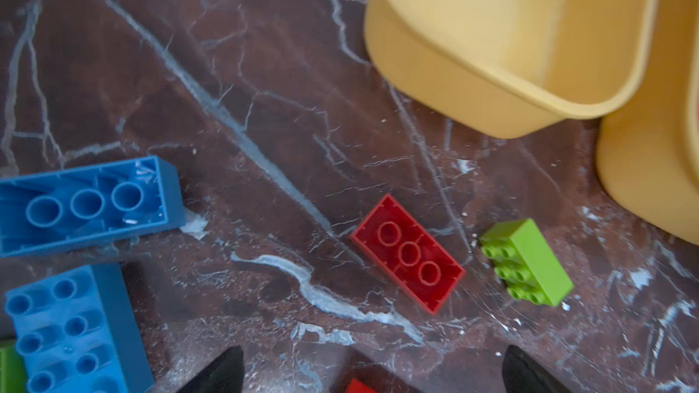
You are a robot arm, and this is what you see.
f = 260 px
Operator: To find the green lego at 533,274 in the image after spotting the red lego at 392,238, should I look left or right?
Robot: Right.
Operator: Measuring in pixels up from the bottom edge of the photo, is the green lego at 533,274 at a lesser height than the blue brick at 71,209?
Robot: Yes.
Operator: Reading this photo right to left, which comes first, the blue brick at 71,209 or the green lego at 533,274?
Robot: The green lego.
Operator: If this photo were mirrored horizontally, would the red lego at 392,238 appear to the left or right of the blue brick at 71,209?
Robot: Left.
